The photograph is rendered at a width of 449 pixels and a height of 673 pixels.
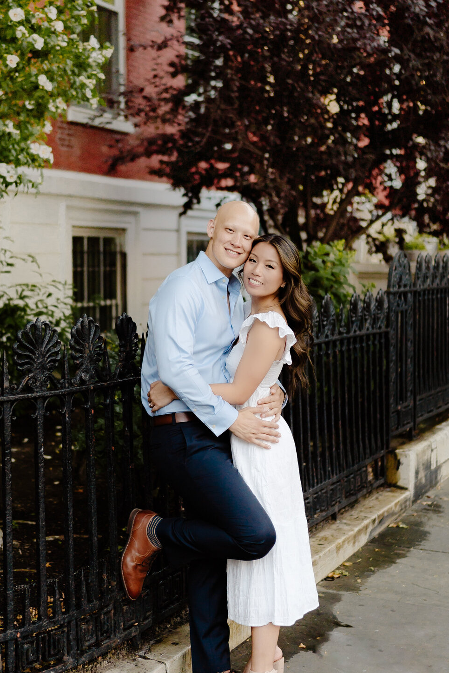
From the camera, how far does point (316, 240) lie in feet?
31.9

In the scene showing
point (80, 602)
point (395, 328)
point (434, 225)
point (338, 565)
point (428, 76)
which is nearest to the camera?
point (80, 602)

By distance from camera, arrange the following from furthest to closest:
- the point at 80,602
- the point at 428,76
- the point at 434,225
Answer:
the point at 434,225
the point at 428,76
the point at 80,602

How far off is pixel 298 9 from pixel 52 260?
425cm

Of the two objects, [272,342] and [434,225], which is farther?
[434,225]

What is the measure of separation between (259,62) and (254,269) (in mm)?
5449

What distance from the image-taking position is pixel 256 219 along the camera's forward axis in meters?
3.32

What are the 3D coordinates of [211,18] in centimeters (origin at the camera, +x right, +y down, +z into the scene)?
(-13, -313, 817)

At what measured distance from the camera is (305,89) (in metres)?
7.95

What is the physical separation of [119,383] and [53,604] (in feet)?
2.91

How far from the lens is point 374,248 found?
11.4 m

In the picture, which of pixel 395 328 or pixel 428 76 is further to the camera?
pixel 428 76

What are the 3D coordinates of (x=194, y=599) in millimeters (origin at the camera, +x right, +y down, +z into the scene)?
(-123, 1069, 3321)

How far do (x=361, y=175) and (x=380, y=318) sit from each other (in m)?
3.12

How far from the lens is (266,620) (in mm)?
3155

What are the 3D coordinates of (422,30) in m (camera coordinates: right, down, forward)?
(1.80, -2.78, 7.55)

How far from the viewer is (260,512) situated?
10.2ft

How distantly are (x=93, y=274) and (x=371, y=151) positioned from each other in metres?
4.24

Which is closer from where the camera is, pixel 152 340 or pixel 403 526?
pixel 152 340

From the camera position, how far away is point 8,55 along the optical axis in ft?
20.1

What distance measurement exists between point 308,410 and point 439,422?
3206 millimetres

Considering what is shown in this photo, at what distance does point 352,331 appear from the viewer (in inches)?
208

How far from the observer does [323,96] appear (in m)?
8.34
